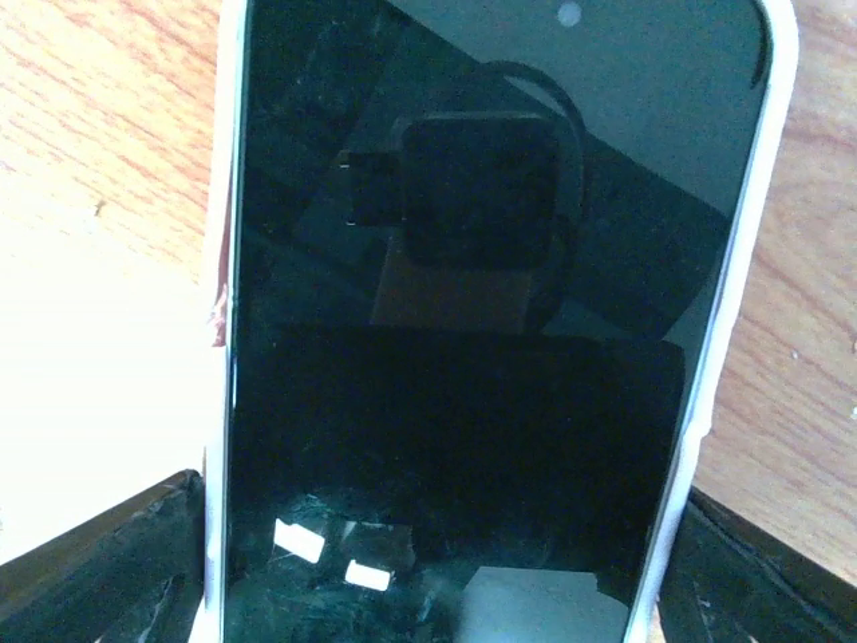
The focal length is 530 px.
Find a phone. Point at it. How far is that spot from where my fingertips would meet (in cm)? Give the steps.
Where the fingertips would meet: pixel (436, 497), depth ≈ 9.6 cm
Phone: pixel (498, 200), depth ≈ 7.8 cm
Forward = object depth - fingertip depth = 7.8 - 9.6 = -1.8 cm
Right of the fingertips ≈ 0.9 cm
Down from the fingertips ≈ -5.0 cm
Total distance = √(forward² + right² + down²) = √((-1.8)² + 0.9² + (-5.0)²) = 5.4 cm
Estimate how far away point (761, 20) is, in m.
0.073
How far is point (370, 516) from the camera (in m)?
0.088
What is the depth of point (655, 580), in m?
0.090
